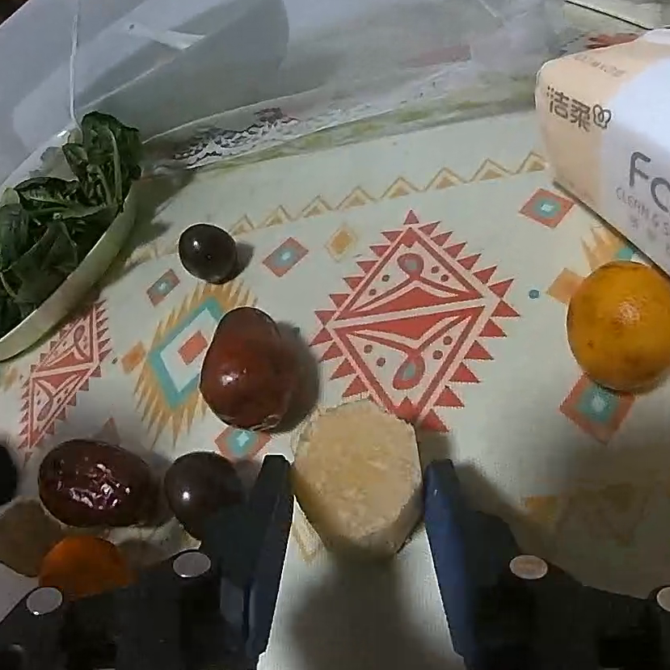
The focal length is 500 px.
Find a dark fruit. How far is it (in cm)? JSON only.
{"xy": [209, 253], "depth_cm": 20.7}
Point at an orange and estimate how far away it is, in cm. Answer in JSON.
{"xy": [623, 314], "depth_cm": 10.7}
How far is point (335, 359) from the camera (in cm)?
16.9
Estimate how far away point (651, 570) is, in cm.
9.5
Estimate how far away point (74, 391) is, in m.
0.213
